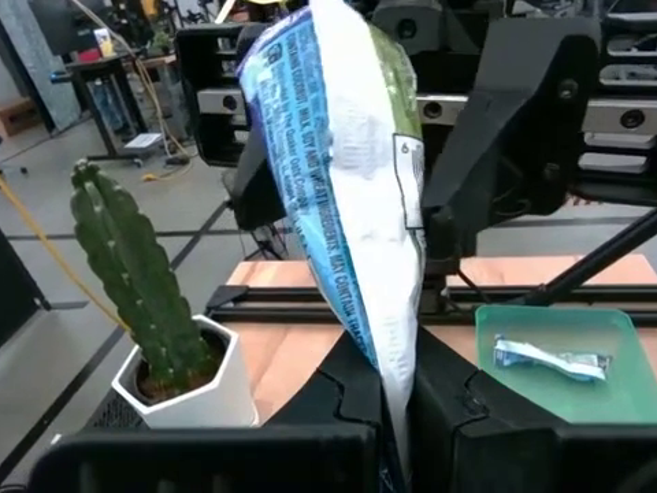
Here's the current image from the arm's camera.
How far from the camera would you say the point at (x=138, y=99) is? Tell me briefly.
Somewhere near 176.7in.
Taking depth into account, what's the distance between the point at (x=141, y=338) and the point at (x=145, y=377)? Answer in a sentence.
It comes to 3.1in.
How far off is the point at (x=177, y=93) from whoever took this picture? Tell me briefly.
Roughly 171.7in from the viewpoint.
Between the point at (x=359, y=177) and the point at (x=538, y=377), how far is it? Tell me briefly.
Straight line: 22.9in.
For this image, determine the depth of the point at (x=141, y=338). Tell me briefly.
Somewhere near 18.2in.
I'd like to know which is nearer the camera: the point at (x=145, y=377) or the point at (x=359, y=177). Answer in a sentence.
Pretty sure it's the point at (x=359, y=177).
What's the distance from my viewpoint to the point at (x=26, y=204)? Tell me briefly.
152.6in from the camera.
